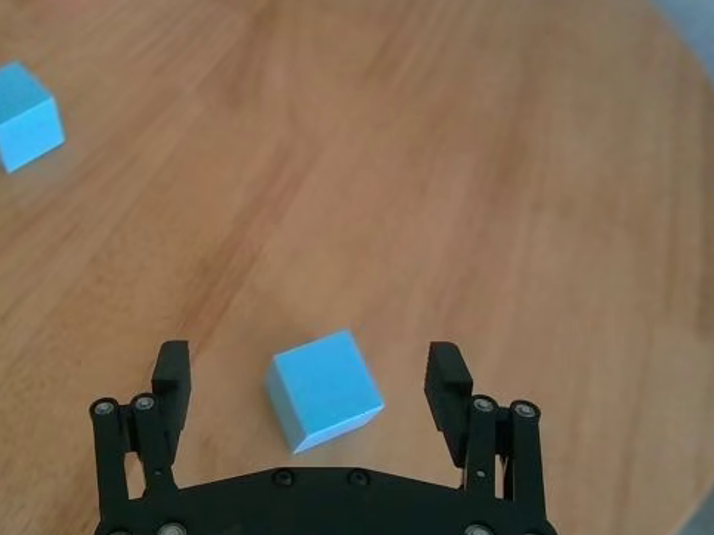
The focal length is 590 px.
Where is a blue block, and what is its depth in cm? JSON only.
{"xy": [321, 386], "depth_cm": 20.0}
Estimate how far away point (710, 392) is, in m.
0.252
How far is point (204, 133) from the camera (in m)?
0.295
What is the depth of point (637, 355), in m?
0.258
